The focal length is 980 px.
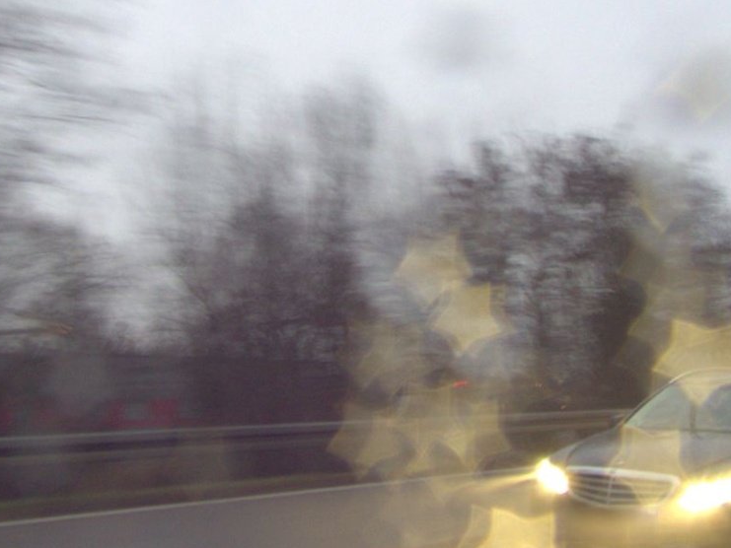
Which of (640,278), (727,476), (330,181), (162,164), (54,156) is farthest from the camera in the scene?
(640,278)

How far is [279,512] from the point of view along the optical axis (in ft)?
32.3

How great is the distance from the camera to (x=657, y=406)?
9.22 meters

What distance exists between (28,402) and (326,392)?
7.48 metres

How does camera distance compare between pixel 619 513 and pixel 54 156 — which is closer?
pixel 619 513

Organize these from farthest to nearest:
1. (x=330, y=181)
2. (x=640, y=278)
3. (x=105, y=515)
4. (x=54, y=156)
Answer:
1. (x=640, y=278)
2. (x=330, y=181)
3. (x=54, y=156)
4. (x=105, y=515)

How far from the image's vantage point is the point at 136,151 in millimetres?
15969

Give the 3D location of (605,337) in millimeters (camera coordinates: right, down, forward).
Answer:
(5187, 1371, 22268)

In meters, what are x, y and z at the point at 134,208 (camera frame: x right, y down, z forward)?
(-4.72, -1.30, 19.68)

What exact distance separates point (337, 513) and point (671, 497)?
11.5 feet

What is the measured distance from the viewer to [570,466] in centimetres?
811

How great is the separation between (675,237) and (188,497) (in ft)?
67.5

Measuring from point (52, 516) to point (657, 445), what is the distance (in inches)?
215

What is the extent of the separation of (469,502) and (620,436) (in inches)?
137

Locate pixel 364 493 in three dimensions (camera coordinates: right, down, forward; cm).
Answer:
(-3, 242, 1112)

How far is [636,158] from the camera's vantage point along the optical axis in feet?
85.2

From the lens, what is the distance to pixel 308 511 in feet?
32.0

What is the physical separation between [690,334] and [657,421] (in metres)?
23.6

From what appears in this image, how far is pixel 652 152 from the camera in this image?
90.5 ft

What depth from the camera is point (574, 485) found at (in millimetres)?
7702

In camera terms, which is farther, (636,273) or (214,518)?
(636,273)

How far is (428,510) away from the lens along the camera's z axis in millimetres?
10120

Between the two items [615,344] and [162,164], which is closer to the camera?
[162,164]
